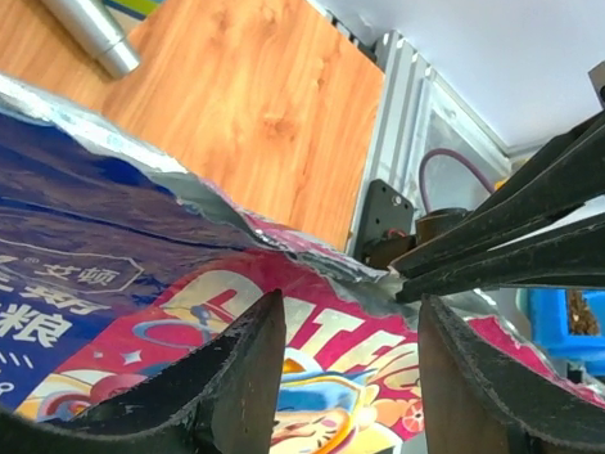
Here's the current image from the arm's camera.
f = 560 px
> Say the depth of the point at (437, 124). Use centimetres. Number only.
72.1
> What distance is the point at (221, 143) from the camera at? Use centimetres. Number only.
48.9
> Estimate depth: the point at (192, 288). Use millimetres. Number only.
154
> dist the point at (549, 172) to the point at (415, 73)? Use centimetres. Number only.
61.0
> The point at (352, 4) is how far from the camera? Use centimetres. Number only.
67.3
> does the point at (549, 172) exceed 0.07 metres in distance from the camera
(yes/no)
yes
